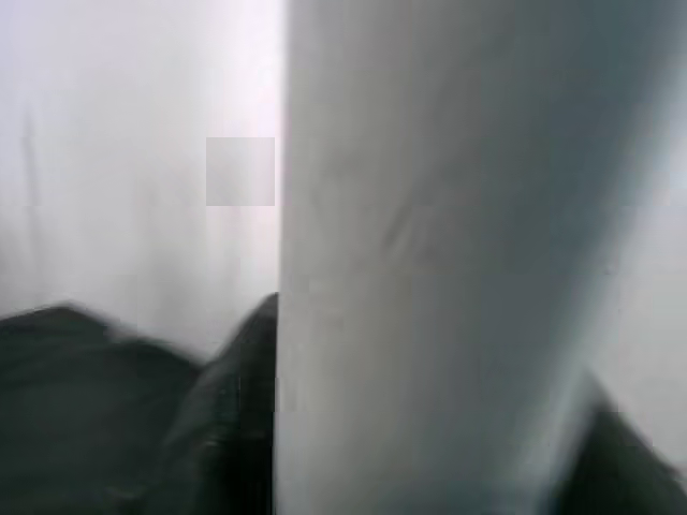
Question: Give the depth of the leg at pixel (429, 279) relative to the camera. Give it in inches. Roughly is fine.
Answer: 2 in

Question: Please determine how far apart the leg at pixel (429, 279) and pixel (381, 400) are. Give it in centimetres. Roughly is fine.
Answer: 2 cm

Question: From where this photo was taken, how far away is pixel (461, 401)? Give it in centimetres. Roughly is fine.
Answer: 6 cm

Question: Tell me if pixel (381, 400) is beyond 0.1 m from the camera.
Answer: no

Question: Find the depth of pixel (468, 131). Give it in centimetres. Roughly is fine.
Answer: 5 cm

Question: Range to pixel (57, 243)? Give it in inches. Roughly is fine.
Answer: 30 in

